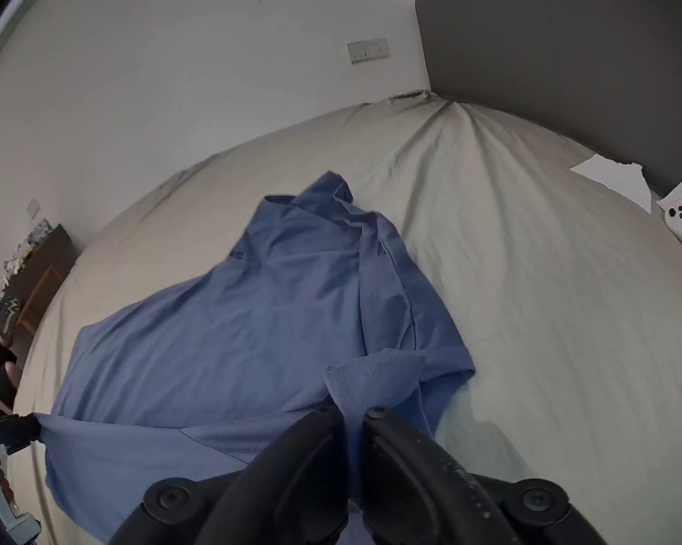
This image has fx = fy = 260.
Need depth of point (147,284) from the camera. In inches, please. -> 15.0 in.
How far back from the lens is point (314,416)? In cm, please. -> 8.0 cm.
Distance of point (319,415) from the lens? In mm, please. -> 81 mm.
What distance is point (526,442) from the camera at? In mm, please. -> 109 mm.
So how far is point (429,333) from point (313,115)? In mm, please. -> 1142 mm.
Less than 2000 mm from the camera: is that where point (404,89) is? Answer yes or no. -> Yes.
